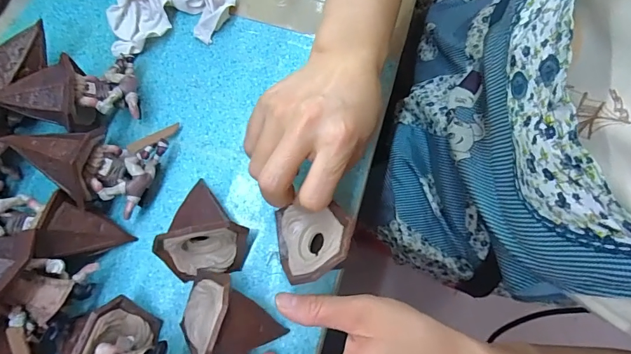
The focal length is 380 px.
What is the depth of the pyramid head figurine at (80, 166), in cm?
29.5
